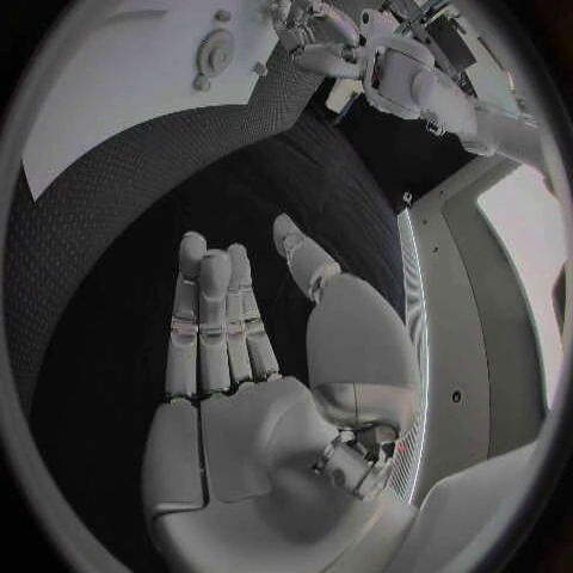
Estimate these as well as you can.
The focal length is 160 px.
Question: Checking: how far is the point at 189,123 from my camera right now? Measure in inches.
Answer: 7.1

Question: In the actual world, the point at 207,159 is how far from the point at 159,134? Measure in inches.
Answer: 6.3

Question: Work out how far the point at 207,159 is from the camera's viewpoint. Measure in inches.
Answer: 11.6

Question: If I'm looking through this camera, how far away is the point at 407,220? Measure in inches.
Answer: 80.9

